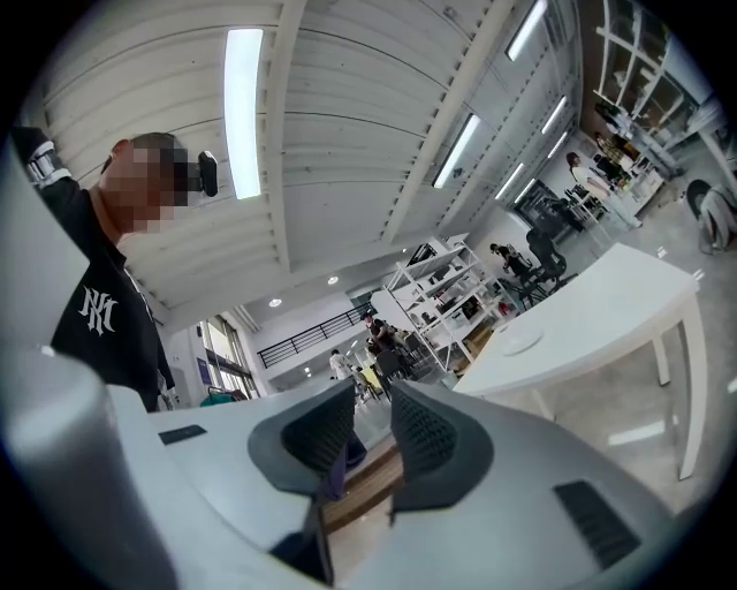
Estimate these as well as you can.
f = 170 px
Q1. what depth is the plate at (522, 341) at
A1. Roughly 0.58 m.

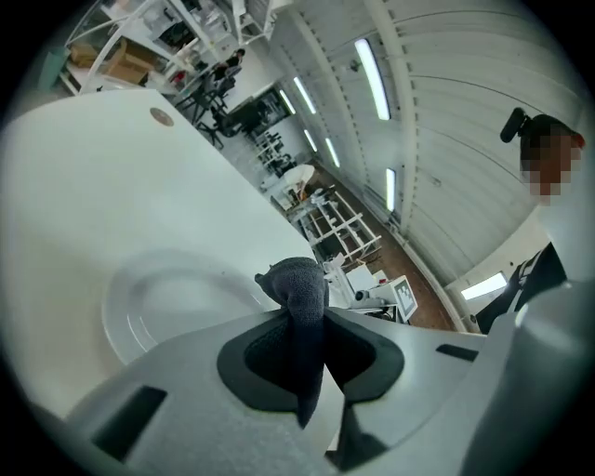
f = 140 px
Q2. what depth is the spot at (398, 303) at
A2. Roughly 0.18 m.

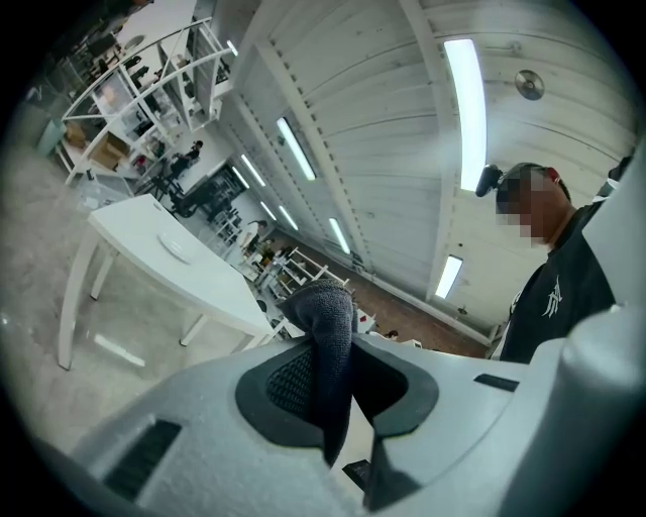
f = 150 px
Q3. what depth is the spot at (427, 227) at
A3. Roughly 2.28 m.

